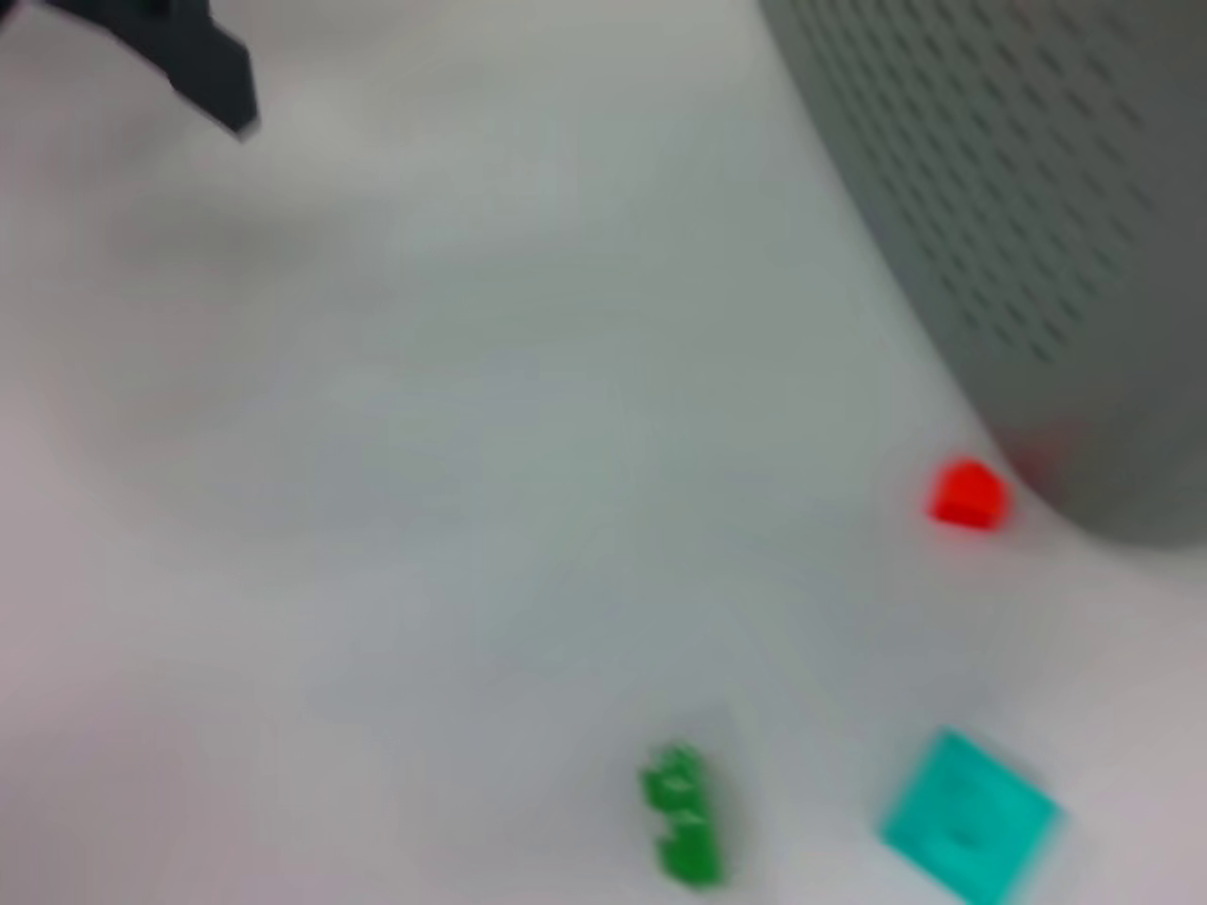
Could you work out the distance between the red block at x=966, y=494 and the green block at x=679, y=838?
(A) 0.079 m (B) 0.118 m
(B) 0.118 m
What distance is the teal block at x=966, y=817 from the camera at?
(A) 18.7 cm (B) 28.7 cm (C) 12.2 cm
(B) 28.7 cm
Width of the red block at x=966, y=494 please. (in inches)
0.8 in
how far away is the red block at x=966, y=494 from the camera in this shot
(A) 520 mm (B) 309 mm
(B) 309 mm
